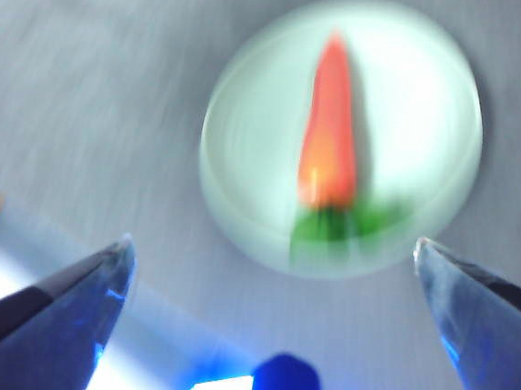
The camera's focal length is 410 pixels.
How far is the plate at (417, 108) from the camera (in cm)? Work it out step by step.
Actual size ≈ 21.4 cm
Opposite edges: (199, 157), (481, 120)
Apparent size = √((481 - 199)² + (157 - 120)²) = 284 px
Distance = focal length × actual size / apparent size = 410 × 21.4 / 284 = 30.9 cm
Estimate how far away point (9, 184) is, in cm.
42.4
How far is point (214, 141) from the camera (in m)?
0.347
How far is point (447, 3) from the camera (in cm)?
31.0
